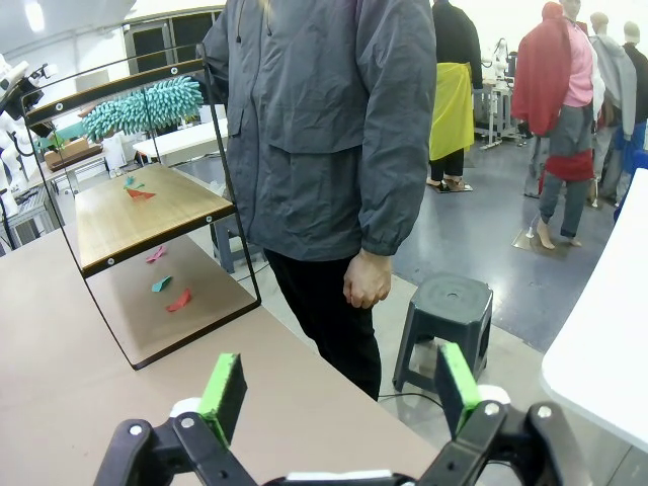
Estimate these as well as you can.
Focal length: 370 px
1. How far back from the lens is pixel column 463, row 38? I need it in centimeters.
approximately 224.6 centimeters
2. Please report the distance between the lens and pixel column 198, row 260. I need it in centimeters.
approximately 66.6 centimeters
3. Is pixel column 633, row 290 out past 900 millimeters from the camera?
no
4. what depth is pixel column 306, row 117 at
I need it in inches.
approximately 22.0 inches
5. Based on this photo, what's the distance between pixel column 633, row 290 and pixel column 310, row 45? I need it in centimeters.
approximately 65.1 centimeters
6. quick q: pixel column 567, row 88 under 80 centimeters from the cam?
no
